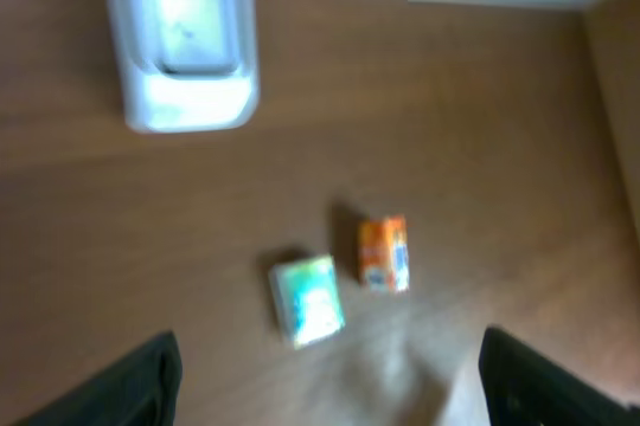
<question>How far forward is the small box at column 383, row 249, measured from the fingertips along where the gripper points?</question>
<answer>around 0.269 meters</answer>
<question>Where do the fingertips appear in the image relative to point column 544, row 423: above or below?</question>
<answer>above</answer>
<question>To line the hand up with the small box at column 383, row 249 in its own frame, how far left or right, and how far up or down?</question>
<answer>0.051 meters right, 0.135 meters down</answer>
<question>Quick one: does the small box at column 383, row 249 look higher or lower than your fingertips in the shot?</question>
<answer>higher</answer>
